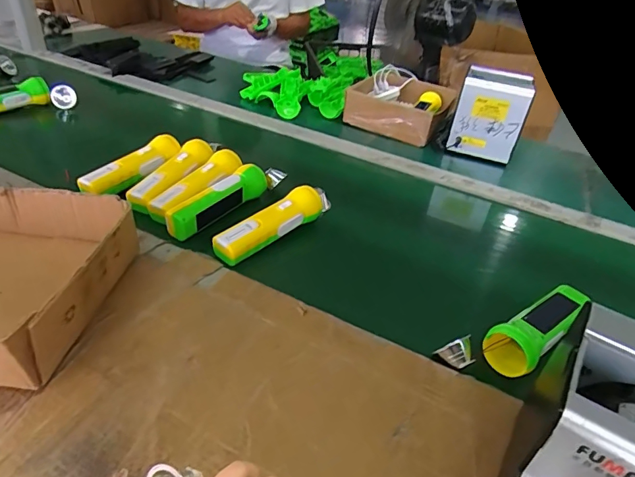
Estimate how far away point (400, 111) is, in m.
0.957
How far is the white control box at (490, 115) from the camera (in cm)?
88.7
